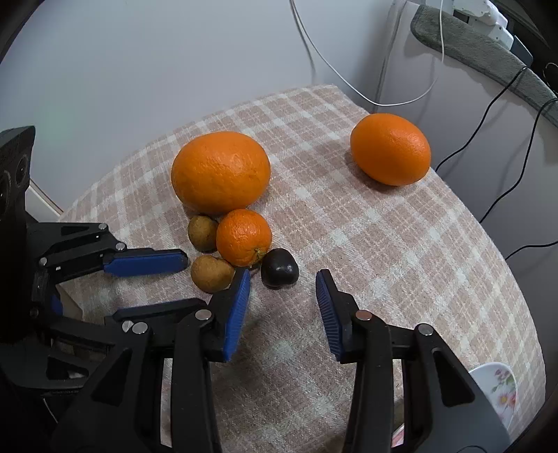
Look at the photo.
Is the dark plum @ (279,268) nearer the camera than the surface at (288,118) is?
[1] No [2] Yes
[2]

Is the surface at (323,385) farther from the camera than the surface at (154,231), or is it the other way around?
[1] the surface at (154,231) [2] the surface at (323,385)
[1]

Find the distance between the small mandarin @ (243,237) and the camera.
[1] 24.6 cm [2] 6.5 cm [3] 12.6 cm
[3]

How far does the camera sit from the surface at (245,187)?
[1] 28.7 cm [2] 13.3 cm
[2]

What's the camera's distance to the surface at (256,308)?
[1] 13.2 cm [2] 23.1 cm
[1]

